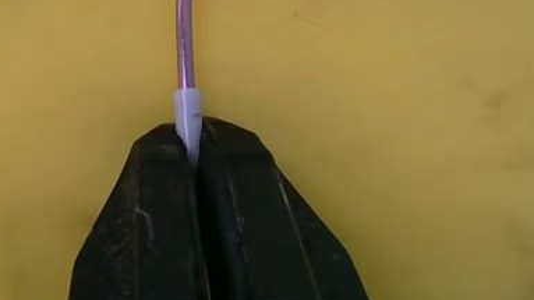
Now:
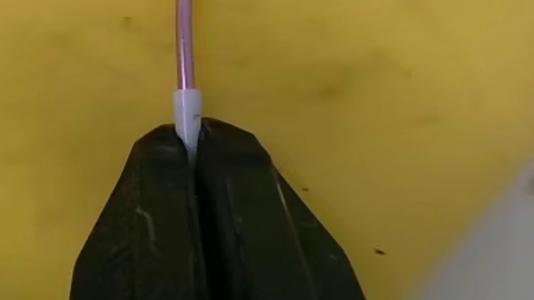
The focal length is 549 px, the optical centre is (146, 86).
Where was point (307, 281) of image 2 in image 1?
on the gripper
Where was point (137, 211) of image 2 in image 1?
on the gripper
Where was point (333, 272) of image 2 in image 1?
on the gripper
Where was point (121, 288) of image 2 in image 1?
on the gripper
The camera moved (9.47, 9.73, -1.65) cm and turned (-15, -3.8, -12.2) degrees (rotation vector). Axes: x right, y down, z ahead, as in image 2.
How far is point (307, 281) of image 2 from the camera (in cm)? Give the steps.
Match in image 1: it moves with the camera, so can't triangulate
Estimated depth ~ 6.3 cm
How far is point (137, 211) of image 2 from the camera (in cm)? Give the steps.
Match in image 1: it moves with the camera, so can't triangulate
Estimated depth ~ 7.0 cm
